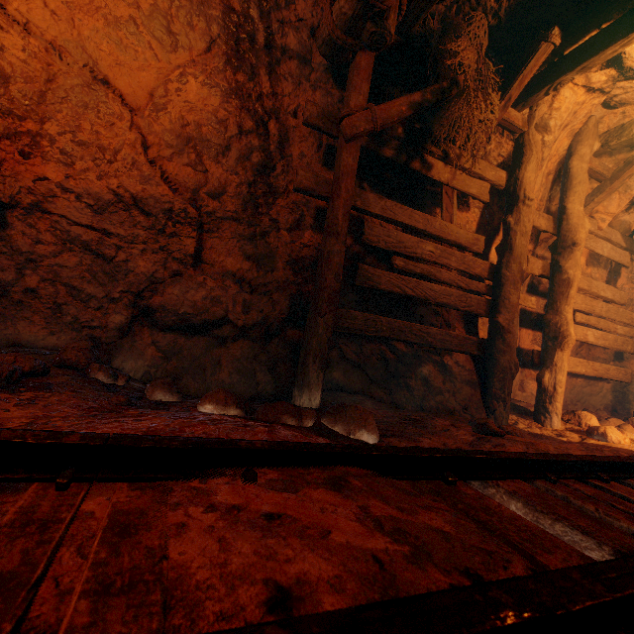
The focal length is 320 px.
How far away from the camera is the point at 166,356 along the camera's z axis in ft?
9.95

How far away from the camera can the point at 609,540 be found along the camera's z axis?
1.08 meters

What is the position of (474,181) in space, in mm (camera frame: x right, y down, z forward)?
(2047, -1763, 4133)

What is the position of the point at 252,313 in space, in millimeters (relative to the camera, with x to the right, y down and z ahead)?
(-701, -37, 3426)

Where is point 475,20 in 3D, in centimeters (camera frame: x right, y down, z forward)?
(175, -326, 349)

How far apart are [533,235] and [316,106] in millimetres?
4010

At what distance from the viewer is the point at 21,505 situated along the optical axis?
719 mm

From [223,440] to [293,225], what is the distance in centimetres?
292

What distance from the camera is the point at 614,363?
6.48 m

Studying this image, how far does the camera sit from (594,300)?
5.27 meters

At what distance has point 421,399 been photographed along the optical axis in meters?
4.00

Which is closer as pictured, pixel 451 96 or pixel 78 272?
pixel 78 272

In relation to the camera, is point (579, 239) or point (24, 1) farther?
point (579, 239)

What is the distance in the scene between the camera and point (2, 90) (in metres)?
2.65

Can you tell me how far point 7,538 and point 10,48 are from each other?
12.9ft

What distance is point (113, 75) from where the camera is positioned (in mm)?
3049

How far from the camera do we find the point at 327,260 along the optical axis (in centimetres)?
318

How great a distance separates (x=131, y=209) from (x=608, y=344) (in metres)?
7.34

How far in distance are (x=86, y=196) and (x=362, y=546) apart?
3541 mm

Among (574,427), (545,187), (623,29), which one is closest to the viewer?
(623,29)

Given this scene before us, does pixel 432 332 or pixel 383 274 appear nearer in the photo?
pixel 383 274

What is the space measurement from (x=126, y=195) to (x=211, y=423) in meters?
2.55

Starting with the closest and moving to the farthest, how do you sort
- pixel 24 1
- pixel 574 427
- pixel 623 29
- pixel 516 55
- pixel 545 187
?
1. pixel 24 1
2. pixel 623 29
3. pixel 516 55
4. pixel 574 427
5. pixel 545 187
